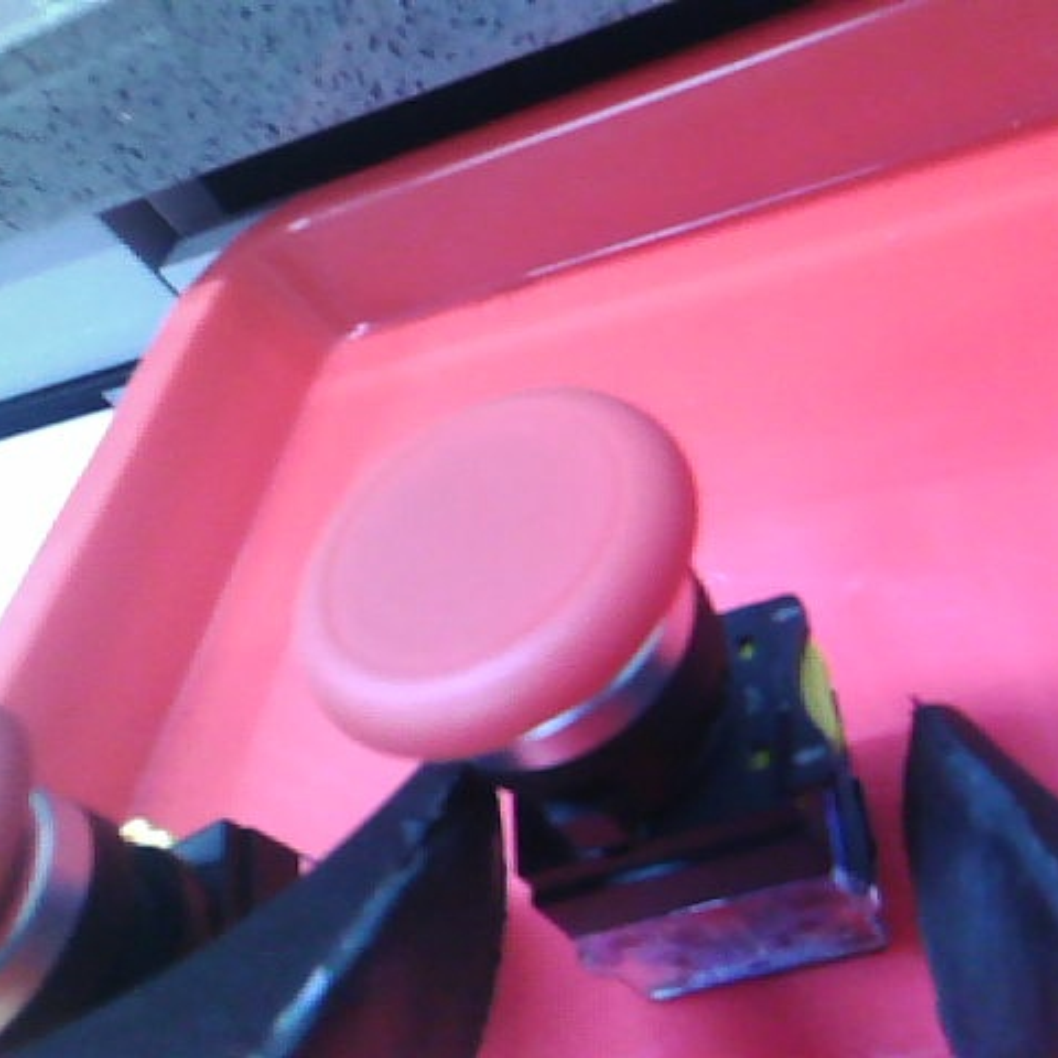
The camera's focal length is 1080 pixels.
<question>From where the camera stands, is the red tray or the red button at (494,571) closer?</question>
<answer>the red button</answer>
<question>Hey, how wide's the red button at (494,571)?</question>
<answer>3.6 centimeters</answer>
